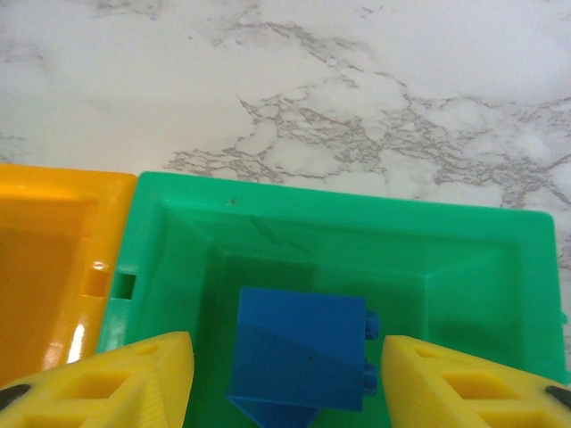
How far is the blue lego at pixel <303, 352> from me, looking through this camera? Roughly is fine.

10 centimeters

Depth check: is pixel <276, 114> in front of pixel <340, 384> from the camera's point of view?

Nope

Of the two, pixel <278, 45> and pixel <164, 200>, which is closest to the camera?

Pixel <164, 200>

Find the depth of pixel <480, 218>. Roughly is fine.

10 centimeters

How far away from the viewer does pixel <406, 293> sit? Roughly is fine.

16 centimeters

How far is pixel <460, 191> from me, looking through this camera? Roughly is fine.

18 centimeters

